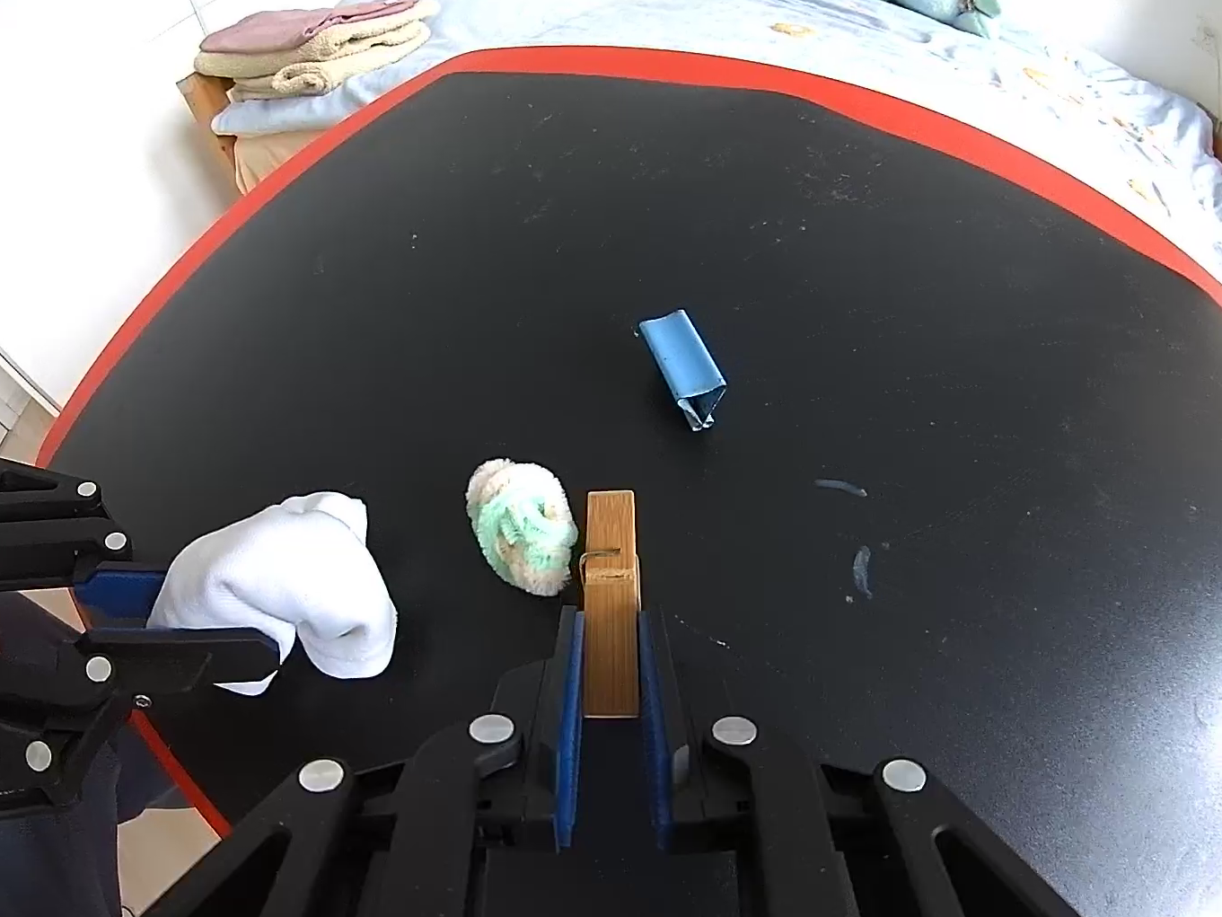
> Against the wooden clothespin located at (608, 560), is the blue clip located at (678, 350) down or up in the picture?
up
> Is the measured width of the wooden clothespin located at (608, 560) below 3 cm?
yep
